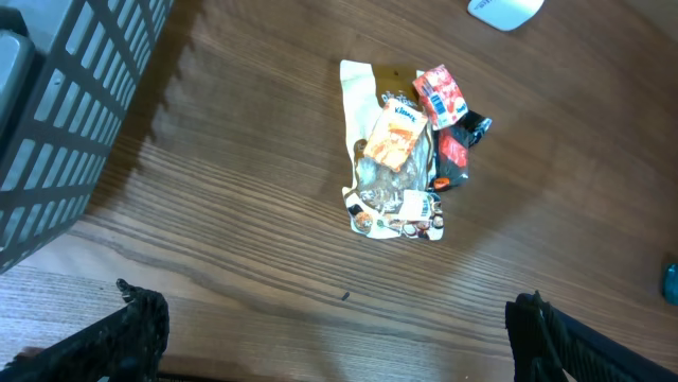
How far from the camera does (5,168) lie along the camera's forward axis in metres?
0.157

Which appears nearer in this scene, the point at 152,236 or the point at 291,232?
the point at 152,236

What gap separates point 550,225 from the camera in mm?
562

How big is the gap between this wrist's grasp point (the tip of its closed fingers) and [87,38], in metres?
0.194

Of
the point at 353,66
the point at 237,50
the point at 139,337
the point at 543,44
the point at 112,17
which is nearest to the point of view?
the point at 139,337

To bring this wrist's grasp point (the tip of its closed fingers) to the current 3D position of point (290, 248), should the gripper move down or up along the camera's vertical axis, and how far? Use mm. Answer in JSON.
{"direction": "down", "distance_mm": 35}

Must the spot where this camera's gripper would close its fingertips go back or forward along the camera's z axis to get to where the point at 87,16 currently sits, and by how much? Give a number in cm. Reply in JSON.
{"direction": "forward", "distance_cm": 7.5}

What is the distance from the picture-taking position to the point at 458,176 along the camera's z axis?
45.7 cm

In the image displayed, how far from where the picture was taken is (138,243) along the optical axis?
365mm

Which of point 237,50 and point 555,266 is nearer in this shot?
point 237,50

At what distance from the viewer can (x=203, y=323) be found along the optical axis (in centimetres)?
38.7

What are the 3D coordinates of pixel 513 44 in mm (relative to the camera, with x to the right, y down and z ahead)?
(269, -230, 531)

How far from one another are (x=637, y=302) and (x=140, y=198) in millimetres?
842

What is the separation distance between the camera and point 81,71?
189 millimetres

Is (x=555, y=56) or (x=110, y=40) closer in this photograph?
(x=110, y=40)

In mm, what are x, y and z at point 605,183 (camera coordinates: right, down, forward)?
(471, -16, 605)

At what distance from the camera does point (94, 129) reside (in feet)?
0.837

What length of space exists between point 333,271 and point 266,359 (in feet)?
0.428

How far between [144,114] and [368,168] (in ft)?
0.842

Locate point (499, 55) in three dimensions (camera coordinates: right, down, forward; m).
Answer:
(0.243, -0.208, 0.522)

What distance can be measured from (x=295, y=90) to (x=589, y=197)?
1.756 feet

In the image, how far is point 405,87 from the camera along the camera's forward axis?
1.491 feet

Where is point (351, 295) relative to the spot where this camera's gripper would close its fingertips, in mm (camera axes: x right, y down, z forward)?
(15, 100, 350)

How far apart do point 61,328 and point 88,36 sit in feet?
1.020

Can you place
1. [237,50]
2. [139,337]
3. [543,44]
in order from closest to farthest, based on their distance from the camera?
[139,337]
[237,50]
[543,44]

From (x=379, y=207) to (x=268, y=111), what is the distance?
177 mm

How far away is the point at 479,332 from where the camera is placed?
0.516 metres
